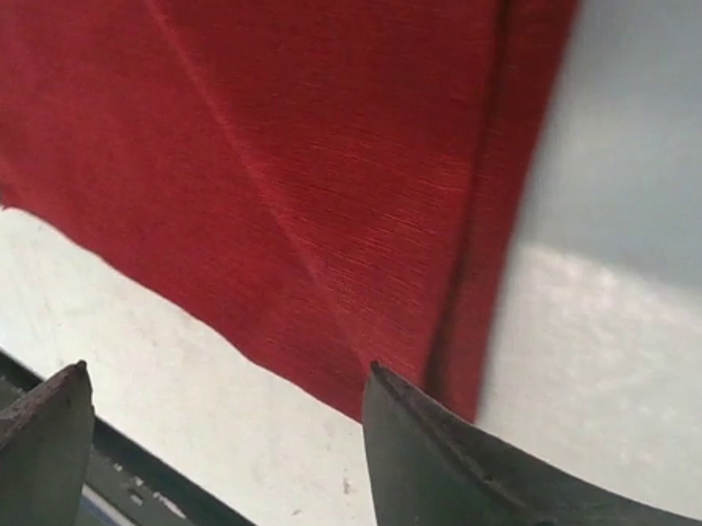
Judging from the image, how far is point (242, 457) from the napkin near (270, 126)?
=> Around 15.3 cm
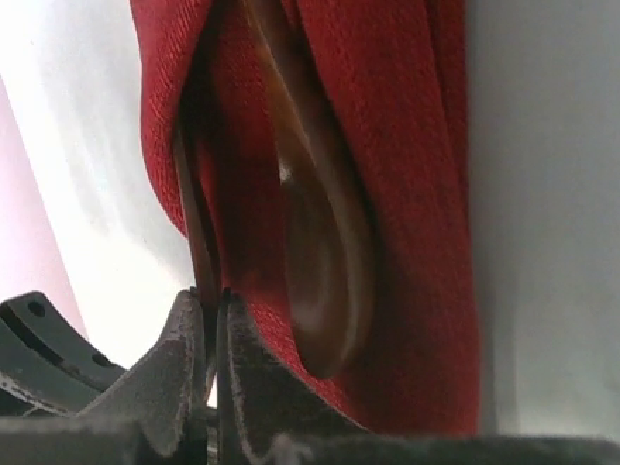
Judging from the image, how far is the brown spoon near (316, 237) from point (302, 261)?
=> Around 0.8 cm
